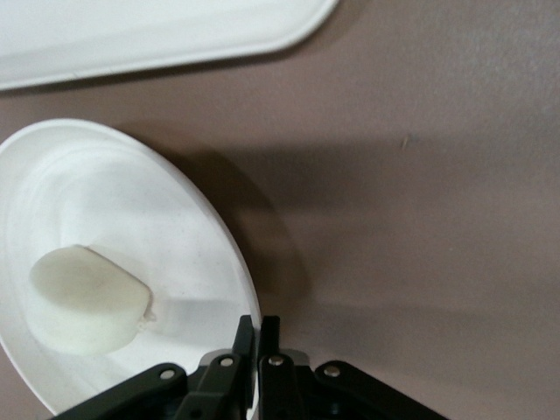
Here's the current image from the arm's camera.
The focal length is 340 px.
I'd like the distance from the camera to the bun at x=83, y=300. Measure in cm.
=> 17.6 cm
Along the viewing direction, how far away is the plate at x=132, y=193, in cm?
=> 17.5 cm
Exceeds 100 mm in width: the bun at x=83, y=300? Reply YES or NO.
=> NO
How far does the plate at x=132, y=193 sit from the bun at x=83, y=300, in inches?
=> 2.4 in
